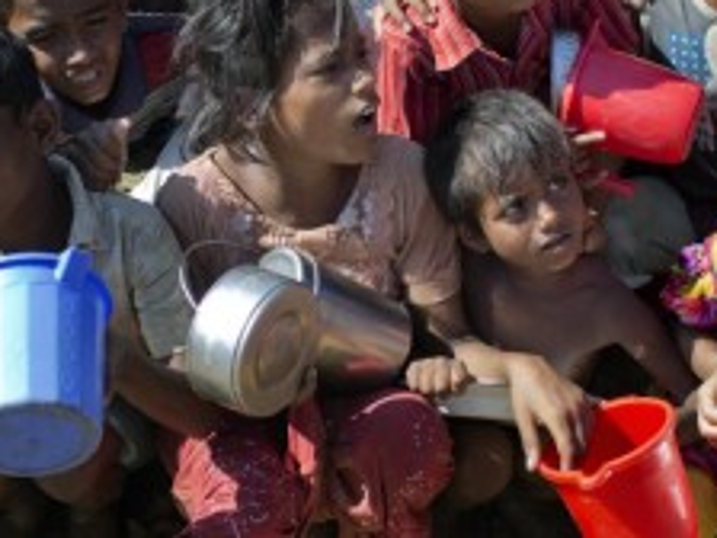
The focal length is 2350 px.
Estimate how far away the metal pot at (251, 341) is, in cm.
331.8
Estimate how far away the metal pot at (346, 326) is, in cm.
358.0
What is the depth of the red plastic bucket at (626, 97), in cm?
389.5
